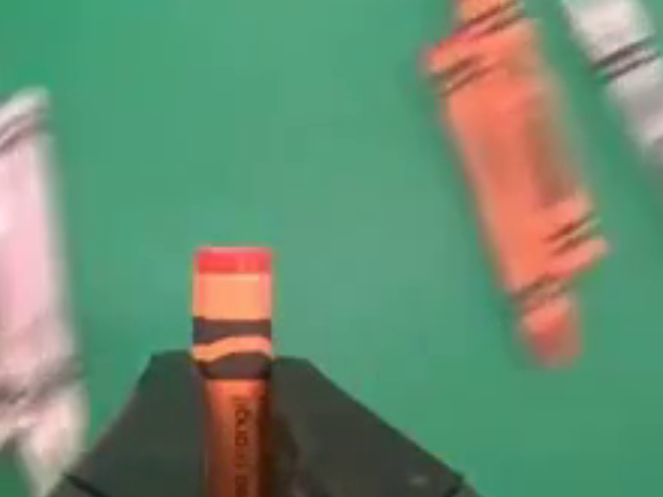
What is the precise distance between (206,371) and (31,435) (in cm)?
14.8

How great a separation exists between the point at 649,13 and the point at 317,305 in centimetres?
12.8

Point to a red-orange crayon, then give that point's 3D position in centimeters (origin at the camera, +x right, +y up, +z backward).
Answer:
(227,332), at (-1.1, -0.9, -9.9)

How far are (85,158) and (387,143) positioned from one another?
8.0 cm

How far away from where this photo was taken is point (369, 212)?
10.40 inches

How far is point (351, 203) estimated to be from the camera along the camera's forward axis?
263mm

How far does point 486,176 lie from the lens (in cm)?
27.3

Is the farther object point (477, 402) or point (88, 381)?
point (477, 402)

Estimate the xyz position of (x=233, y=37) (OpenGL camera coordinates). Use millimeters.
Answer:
(-26, 55, -254)

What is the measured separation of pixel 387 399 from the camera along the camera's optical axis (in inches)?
10.38

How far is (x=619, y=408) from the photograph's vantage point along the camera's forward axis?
0.285 metres

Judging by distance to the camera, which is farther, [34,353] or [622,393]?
[622,393]

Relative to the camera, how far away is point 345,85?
0.263 meters

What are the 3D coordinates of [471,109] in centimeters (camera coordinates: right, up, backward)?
(3.6, 3.7, -27.1)

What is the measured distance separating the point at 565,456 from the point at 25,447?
0.473ft

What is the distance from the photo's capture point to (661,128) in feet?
0.962

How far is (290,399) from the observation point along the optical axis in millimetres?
94

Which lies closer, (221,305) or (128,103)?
(221,305)
